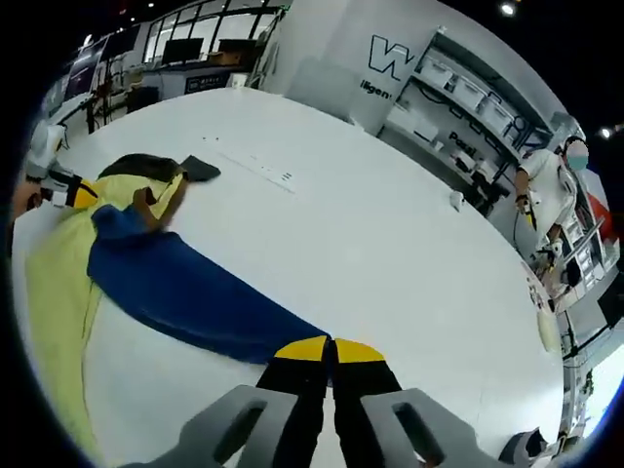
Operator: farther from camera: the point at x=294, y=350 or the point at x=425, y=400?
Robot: The point at x=294, y=350
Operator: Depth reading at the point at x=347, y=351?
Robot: Approximately 0.091 m
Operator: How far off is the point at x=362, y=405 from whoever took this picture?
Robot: Approximately 0.050 m
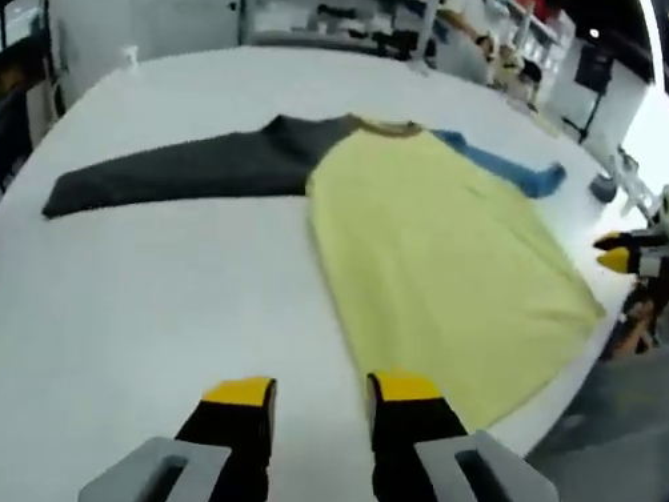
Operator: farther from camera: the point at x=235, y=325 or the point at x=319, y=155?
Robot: The point at x=319, y=155
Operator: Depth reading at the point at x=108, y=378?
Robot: Approximately 0.130 m
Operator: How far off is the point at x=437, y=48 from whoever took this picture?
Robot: Approximately 1.131 m
